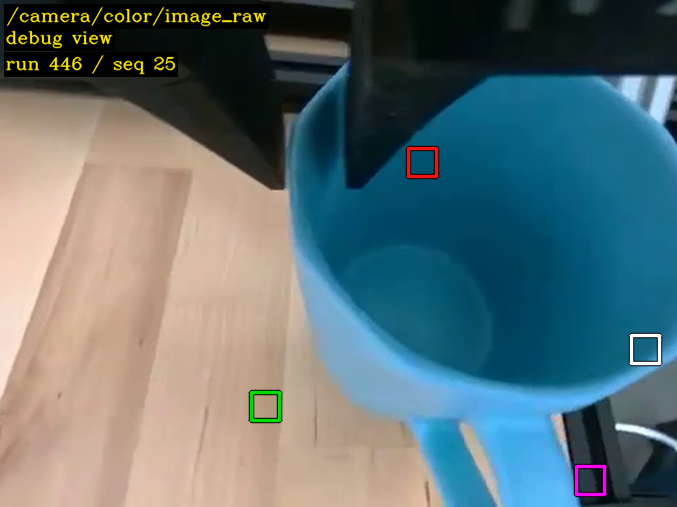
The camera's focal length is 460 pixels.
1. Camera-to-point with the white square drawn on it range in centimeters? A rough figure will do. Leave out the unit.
8
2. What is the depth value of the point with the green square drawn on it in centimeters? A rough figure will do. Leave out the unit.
16
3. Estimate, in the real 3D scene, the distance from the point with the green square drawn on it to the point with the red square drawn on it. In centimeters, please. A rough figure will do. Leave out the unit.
10
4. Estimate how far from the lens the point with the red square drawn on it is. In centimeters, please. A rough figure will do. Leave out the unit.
14
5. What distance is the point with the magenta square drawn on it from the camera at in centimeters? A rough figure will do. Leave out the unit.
15
